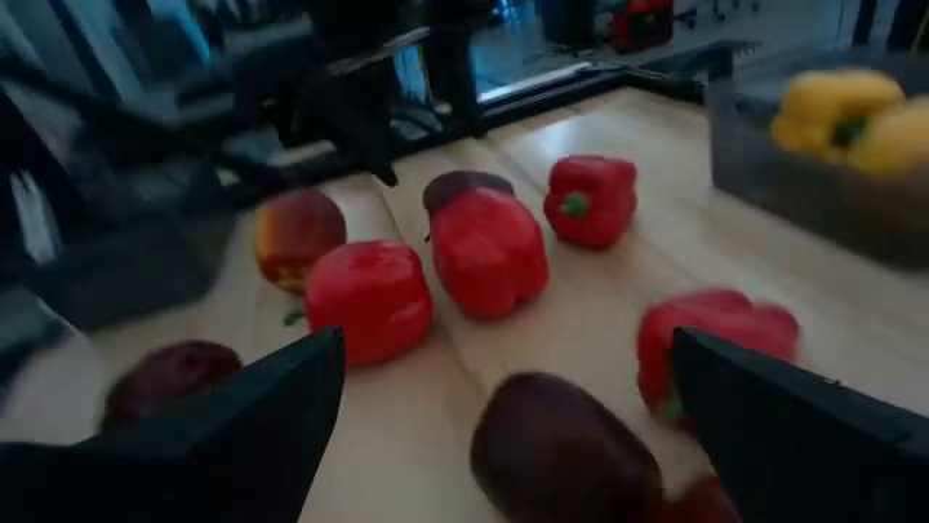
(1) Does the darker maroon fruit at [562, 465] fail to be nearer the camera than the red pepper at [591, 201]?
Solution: no
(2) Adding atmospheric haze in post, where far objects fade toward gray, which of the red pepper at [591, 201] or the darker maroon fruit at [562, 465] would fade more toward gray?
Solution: the red pepper
